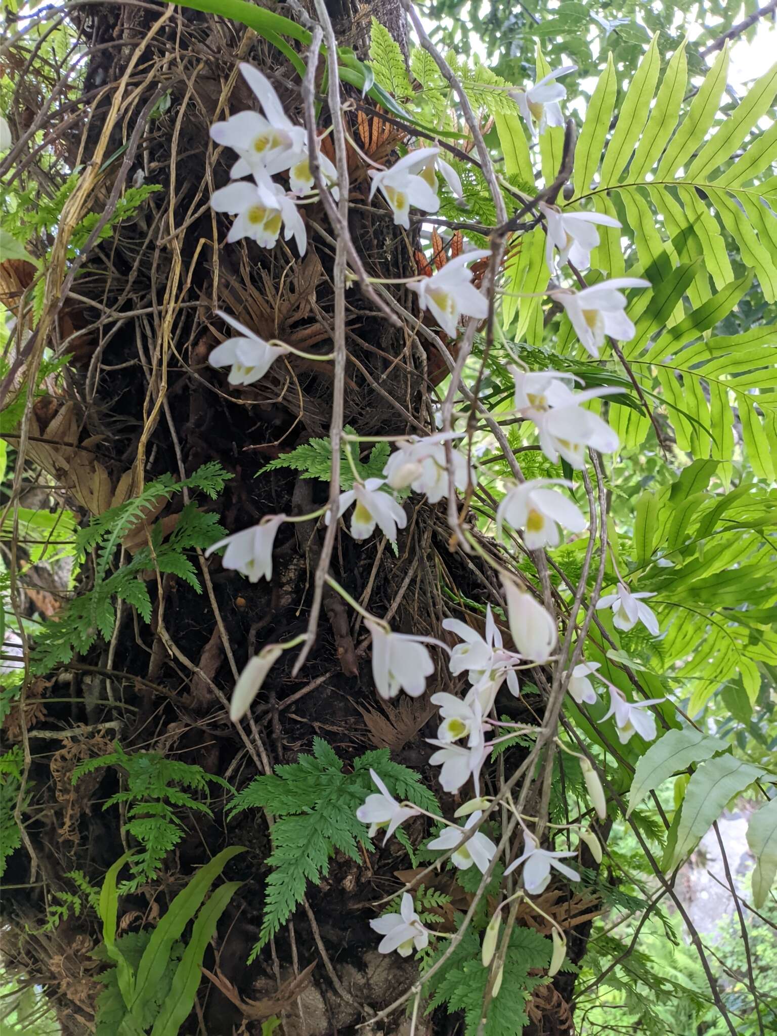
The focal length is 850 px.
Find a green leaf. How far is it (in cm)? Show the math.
Location: (175, 924)
Edges: (130, 1007), (231, 846)
Size in pixels = sqrt((231 - 130)^2 + (1007 - 846)^2) = 190 px
Physical size: about 9.5 cm
Depth = focal length * physical size / size in pixels = 850 * 9.5 / 190 = 42.5 cm
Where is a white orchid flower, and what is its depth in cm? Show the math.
Location: (260, 132)
Edges: (252, 66), (266, 173)
Size in pixels = sqrt((266 - 252)^2 + (173 - 66)^2) = 108 px
Physical size: about 4.0 cm
Depth = focal length * physical size / size in pixels = 850 * 4.0 / 108 = 31.5 cm
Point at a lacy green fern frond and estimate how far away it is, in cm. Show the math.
Location: (317, 818)
Edges: (251, 957), (379, 750)
Size in pixels = sqrt((379 - 251)^2 + (957 - 750)^2) = 243 px
Physical size: about 11.9 cm
Depth = focal length * physical size / size in pixels = 850 * 11.9 / 243 = 41.6 cm
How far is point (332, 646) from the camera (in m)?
0.475
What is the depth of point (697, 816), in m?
0.379
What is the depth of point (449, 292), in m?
0.318
